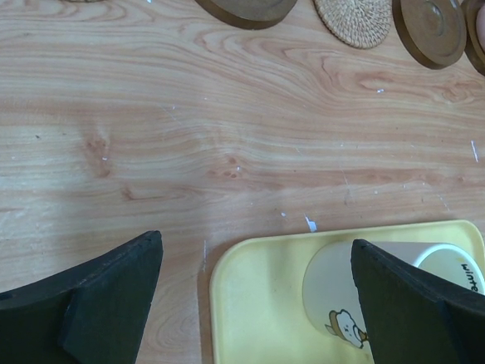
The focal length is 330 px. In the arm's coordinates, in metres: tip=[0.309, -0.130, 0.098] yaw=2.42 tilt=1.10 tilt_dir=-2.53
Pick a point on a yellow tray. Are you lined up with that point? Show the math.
Yellow tray: at (266, 345)
Where the gripper would land if lowered straight down: (202, 247)
Gap right in the image ≈ 0.052 m
Gap up in the image ≈ -0.070 m
Image right, in the arm's axes = (cos(yaw), sin(yaw)) = (cos(2.42), sin(2.42)) = (-0.751, 0.661)
Image up, in the arm's axes = (-sin(yaw), cos(yaw)) = (-0.661, -0.751)
Move = gap right · image right + gap up · image up = 0.052 · (-0.751, 0.661) + (-0.070) · (-0.661, -0.751) = (0.007, 0.087) m
New position = tip + move = (0.309, -0.130) + (0.007, 0.087) = (0.316, -0.043) m
Length of the move = √(0.007² + 0.087²) = 0.087 m
Lined up (within 0.02 m)? 0.087 ≥ 0.02, so no
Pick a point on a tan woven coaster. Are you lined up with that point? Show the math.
Tan woven coaster: at (360, 22)
Where the gripper would land if lowered straight down: (202, 247)
Gap right in the image ≈ 0.138 m
Gap up in the image ≈ 0.217 m
Image right, in the arm's axes = (cos(yaw), sin(yaw)) = (cos(2.42), sin(2.42)) = (-0.751, 0.661)
Image up, in the arm's axes = (-sin(yaw), cos(yaw)) = (-0.661, -0.751)
Move = gap right · image right + gap up · image up = 0.138 · (-0.751, 0.661) + 0.217 · (-0.661, -0.751) = (-0.247, -0.072) m
New position = tip + move = (0.309, -0.130) + (-0.247, -0.072) = (0.062, -0.202) m
Length of the move = √((-0.247)² + (-0.072)²) = 0.257 m
Lined up (within 0.02 m)? 0.257 ≥ 0.02, so no
